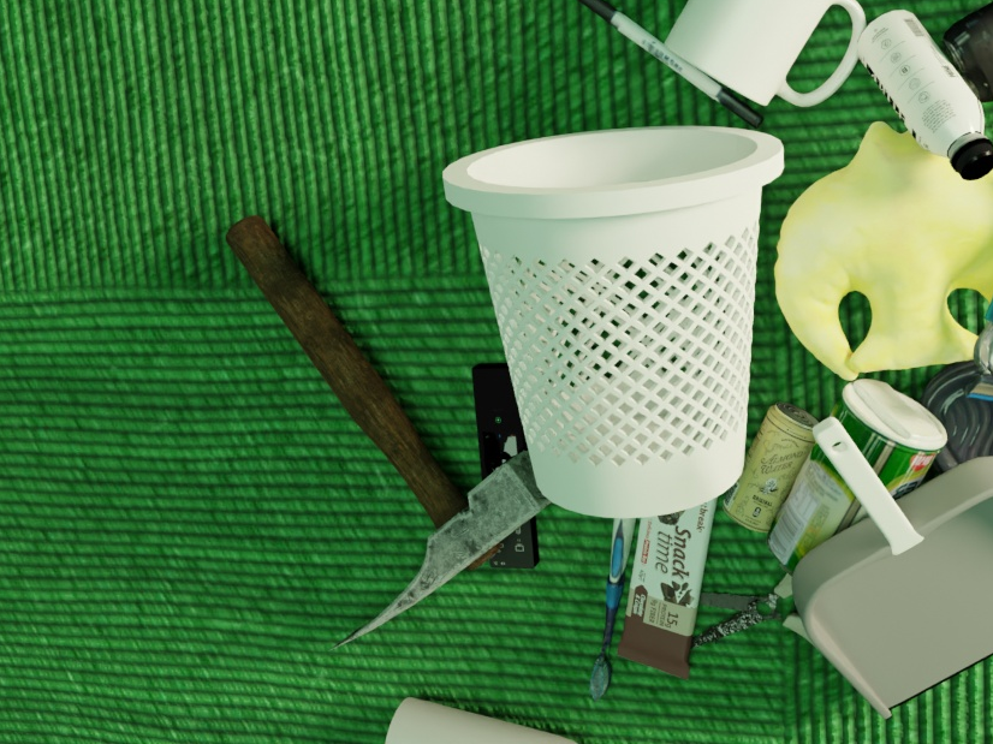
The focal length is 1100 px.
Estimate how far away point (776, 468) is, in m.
0.707
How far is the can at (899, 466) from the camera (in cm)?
68.2
